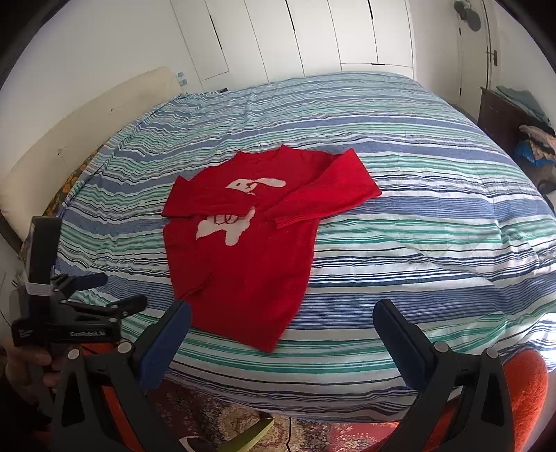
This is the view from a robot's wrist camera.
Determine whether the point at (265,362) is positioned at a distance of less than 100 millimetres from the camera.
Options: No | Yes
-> No
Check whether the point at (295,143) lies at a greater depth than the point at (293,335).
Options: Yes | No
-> Yes
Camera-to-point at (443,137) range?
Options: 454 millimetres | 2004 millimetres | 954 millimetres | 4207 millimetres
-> 454 millimetres
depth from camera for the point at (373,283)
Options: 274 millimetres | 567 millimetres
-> 274 millimetres
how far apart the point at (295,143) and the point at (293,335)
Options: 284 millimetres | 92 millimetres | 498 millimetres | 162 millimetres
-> 498 millimetres
